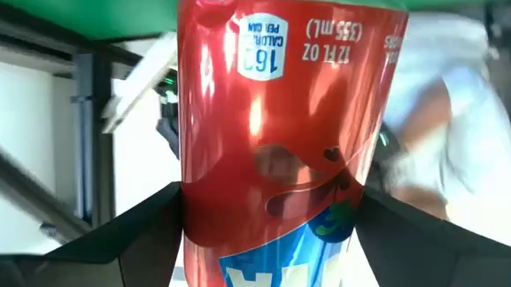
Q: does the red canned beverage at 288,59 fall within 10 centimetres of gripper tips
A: yes
